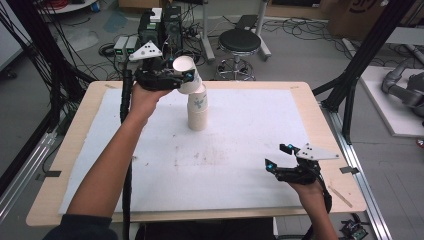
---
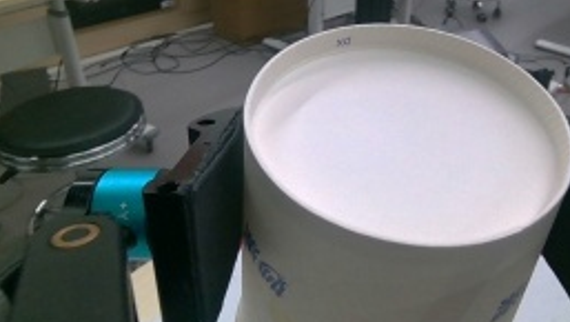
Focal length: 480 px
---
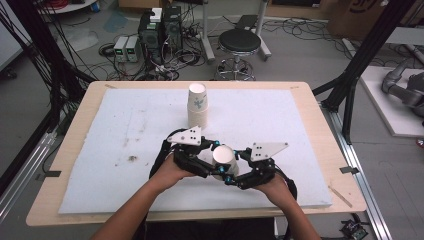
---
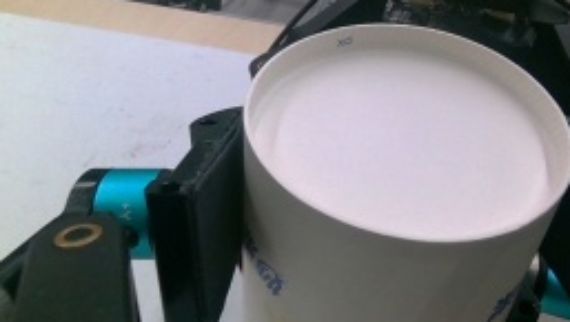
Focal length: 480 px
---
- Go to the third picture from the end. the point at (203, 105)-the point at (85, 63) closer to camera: the point at (203, 105)
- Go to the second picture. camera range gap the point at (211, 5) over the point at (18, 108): 4.8 ft
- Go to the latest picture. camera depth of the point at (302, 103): 0.3 ft
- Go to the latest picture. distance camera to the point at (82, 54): 1.4 ft
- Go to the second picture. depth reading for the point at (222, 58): 8.1 ft
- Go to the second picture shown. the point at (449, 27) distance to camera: 8.9 ft
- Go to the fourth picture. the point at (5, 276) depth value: 0.2 ft
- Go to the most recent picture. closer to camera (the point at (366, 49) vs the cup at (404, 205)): the cup at (404, 205)
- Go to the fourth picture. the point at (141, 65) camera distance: 1.4 ft
